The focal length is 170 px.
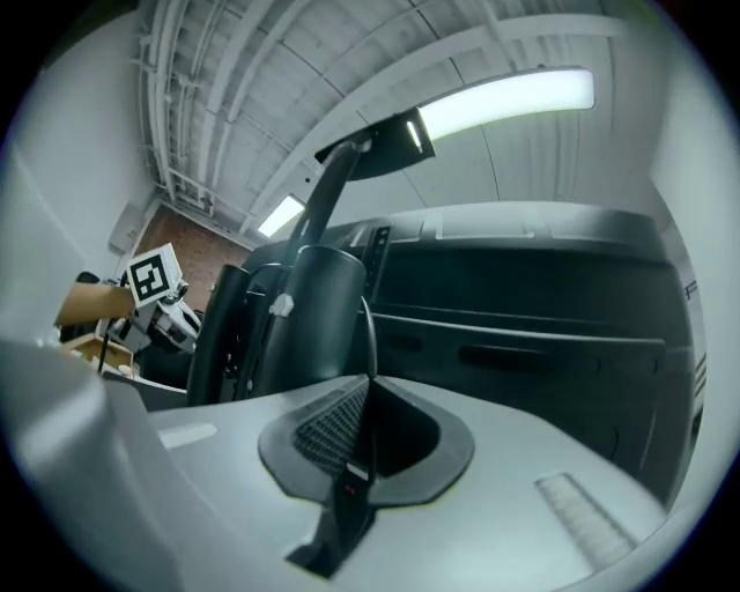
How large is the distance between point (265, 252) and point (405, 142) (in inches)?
20.85

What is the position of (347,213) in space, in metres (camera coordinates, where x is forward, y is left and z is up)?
(2.037, 0.341, 0.995)

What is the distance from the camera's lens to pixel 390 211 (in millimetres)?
1863

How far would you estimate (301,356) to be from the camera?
3.32 inches

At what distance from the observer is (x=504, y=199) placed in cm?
128.7

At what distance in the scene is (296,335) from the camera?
8.5cm

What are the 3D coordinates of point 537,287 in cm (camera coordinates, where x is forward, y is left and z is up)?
(14.1, -16.6, 0.6)

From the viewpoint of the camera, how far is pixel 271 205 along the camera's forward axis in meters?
2.073

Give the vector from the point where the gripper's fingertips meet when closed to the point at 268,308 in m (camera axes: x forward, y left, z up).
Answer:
(0.075, 0.115, 0.036)

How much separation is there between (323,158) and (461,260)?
1.236 feet

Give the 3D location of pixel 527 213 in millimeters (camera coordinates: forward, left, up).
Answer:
(190, -220, 116)

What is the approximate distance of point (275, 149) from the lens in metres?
1.236

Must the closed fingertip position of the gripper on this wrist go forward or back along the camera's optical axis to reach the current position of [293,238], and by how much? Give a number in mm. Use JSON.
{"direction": "forward", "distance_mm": 101}

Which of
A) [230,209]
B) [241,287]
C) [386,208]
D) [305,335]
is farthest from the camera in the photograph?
[230,209]

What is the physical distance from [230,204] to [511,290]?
3.296 metres

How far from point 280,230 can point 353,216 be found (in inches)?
57.94

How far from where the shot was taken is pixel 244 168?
1.430m

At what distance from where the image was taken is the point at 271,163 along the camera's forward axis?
55.00 inches

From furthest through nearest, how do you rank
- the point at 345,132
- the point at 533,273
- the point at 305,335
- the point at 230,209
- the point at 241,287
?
the point at 230,209 → the point at 345,132 → the point at 241,287 → the point at 533,273 → the point at 305,335

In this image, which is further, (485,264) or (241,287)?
(241,287)

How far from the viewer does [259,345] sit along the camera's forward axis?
0.169m

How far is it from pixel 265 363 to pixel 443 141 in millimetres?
1604

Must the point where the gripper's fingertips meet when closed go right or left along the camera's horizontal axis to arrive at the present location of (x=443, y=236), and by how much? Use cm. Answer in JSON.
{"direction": "right", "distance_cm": 10.3}

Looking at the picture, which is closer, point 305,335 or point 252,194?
point 305,335

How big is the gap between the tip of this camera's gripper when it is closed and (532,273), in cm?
19.5

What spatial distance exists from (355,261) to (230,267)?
0.218 m
